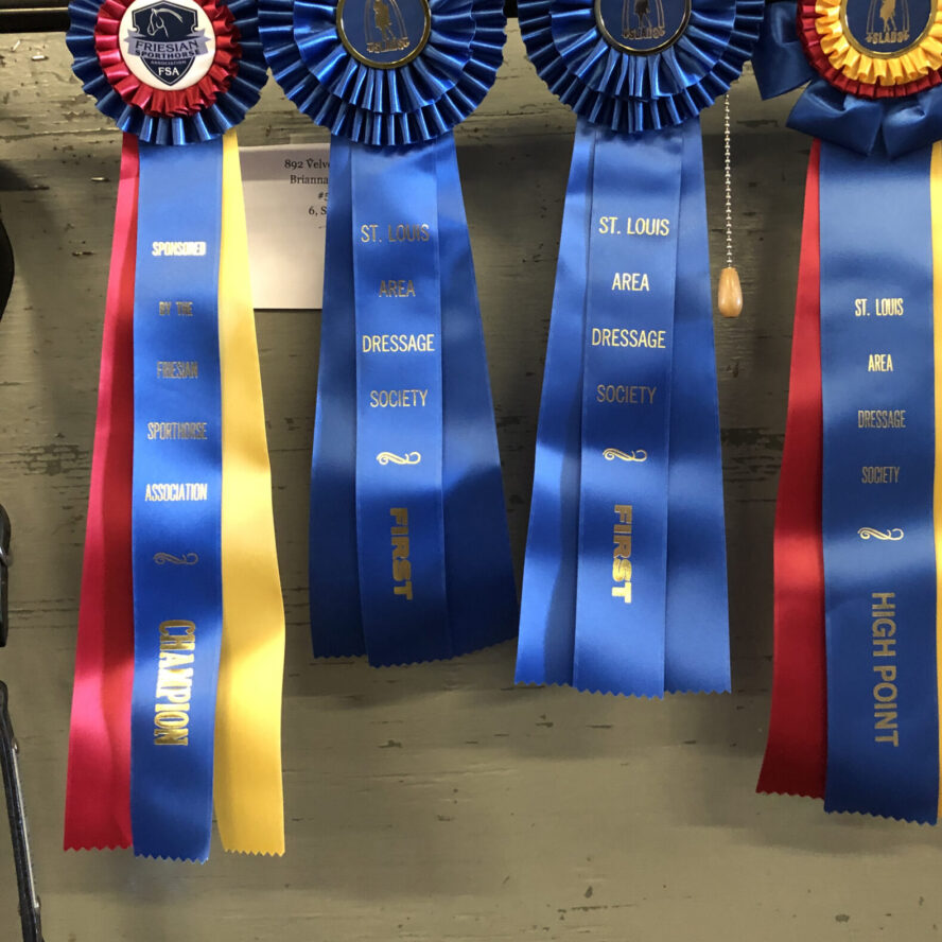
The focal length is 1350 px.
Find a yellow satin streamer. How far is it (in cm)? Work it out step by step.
Pixel: (247, 567)
Edge pixels: (230, 131), (254, 853)
Span in the image = √((254 − 230)² + (853 − 131)²) = 722 px
True span ≈ 43.3 cm
Depth = focal length × true span / span in the image = 1350 × 43.3 / 722 = 81.0 cm
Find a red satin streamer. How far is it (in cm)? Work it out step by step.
Pixel: (104, 570)
Edge pixels: (92, 844), (127, 135)
Span in the image = √((127 − 92)² + (844 − 135)²) = 710 px
True span ≈ 42.8 cm
Depth = focal length × true span / span in the image = 1350 × 42.8 / 710 = 81.4 cm
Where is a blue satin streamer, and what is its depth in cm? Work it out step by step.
Pixel: (176, 500)
Edge pixels: (171, 855), (176, 151)
Span in the image = √((176 − 171)² + (855 − 151)²) = 704 px
True span ≈ 41.8 cm
Depth = focal length × true span / span in the image = 1350 × 41.8 / 704 = 80.2 cm
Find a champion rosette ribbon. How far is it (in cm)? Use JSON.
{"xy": [884, 337], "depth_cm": 79.7}
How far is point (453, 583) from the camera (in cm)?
81.5
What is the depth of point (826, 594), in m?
0.80
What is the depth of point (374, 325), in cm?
79.6
